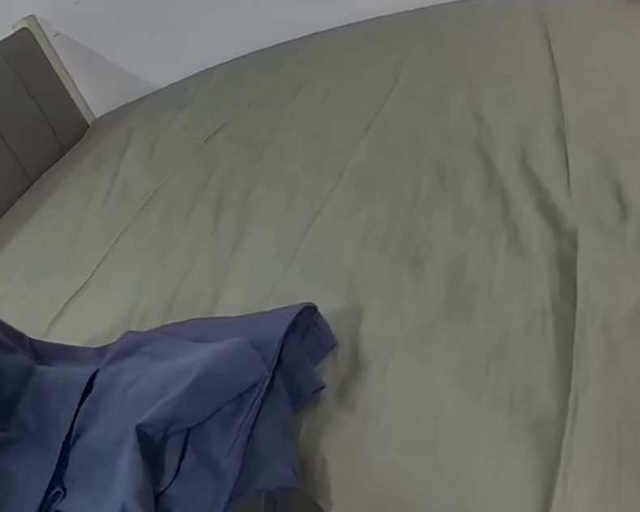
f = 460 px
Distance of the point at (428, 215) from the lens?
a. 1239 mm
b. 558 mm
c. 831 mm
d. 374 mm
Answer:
d
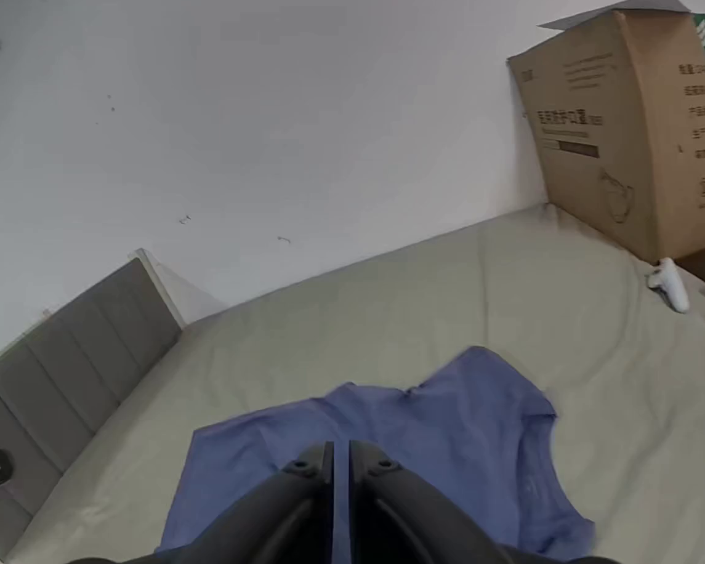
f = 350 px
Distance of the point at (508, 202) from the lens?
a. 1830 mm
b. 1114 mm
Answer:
b
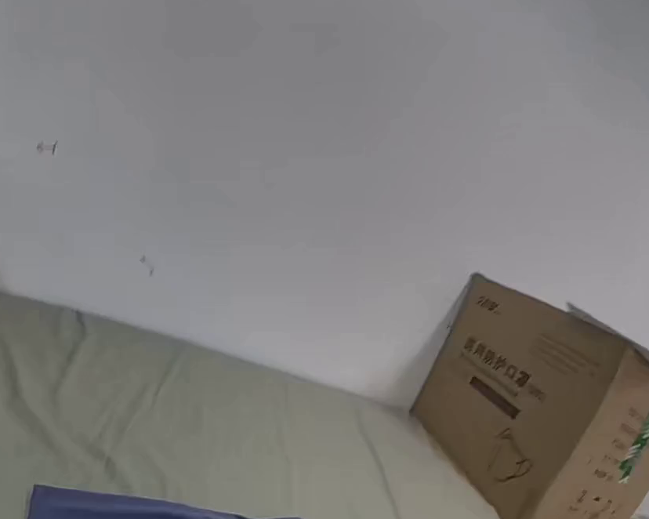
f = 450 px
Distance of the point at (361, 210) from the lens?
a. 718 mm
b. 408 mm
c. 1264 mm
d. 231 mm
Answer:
c
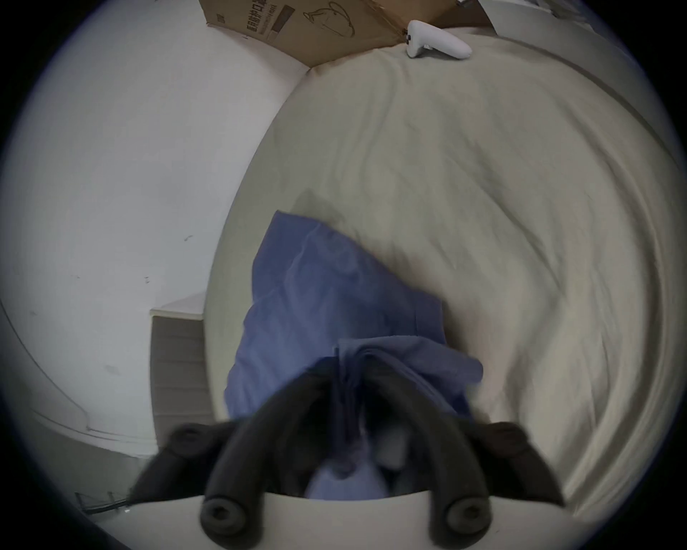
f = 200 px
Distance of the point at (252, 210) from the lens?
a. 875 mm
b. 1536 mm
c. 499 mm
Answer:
c
